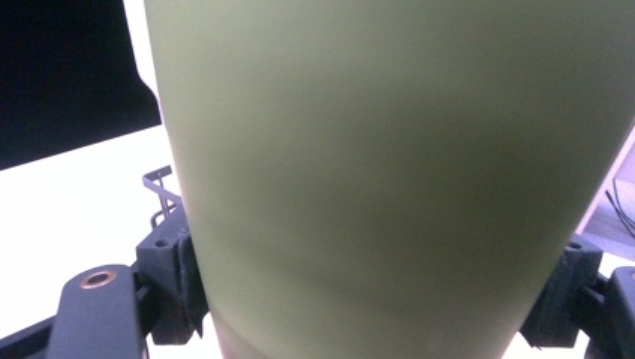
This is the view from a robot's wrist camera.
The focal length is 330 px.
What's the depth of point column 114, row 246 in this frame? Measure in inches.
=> Roughly 13.6 in.
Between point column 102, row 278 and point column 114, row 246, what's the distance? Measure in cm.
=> Roughly 32.9 cm.
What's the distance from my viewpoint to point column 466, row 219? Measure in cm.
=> Roughly 4.5 cm.
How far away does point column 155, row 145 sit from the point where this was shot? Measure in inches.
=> Roughly 22.0 in.
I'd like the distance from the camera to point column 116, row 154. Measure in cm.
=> Roughly 52.3 cm.
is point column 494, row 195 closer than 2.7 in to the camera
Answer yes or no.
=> Yes.
